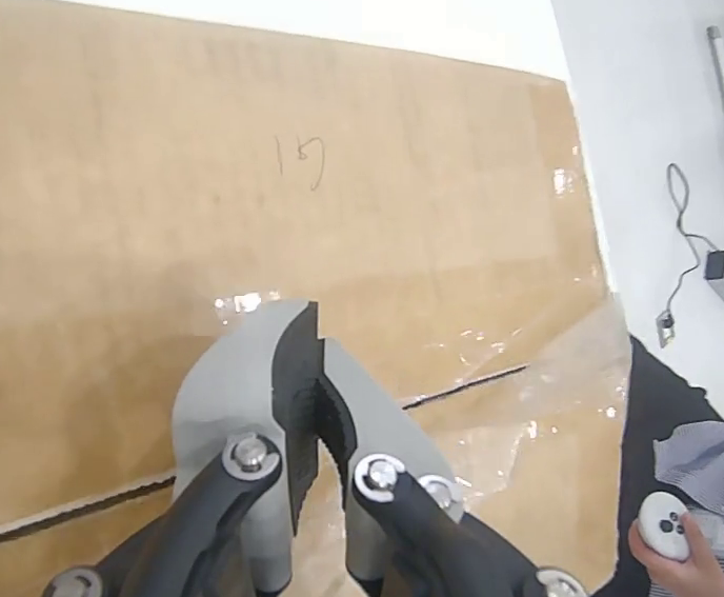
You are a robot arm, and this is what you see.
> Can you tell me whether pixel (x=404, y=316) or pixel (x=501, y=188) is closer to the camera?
Pixel (x=404, y=316)
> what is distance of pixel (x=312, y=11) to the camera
0.37 meters
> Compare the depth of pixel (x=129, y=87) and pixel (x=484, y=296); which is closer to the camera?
Pixel (x=129, y=87)
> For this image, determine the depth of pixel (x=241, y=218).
0.14 meters
